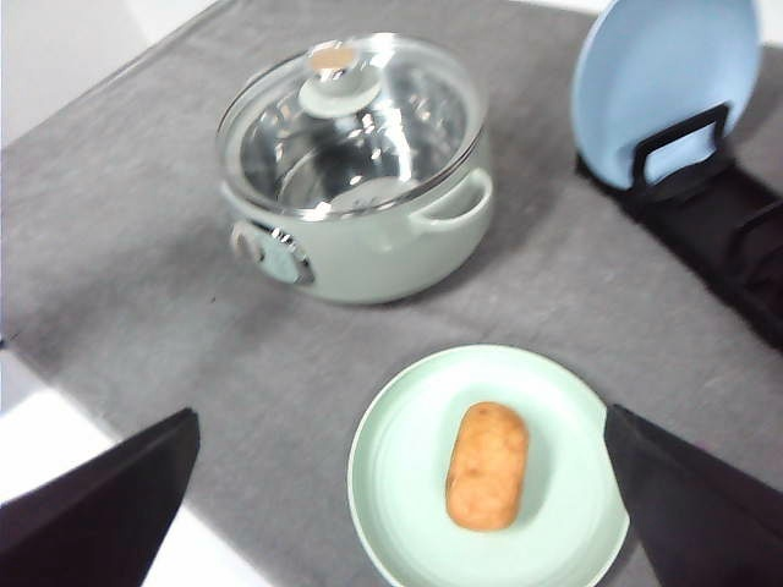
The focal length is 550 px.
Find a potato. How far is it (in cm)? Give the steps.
Location: (485, 477)
Edge pixels: (477, 530), (497, 403)
Size in the image = √((497 - 477)² + (530 - 403)²) = 129 px
Real size ≈ 8.7 cm
Distance = focal length · real size / size in the image = 550 · 8.7 / 129 = 37.1 cm
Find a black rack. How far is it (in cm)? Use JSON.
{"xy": [718, 219], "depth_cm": 51.3}
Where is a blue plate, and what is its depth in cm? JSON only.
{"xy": [662, 61], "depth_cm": 50.5}
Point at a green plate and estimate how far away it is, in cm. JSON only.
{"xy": [567, 535], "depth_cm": 38.1}
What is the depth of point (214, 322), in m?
0.55
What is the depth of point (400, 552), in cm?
39.2
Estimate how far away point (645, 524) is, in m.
0.10
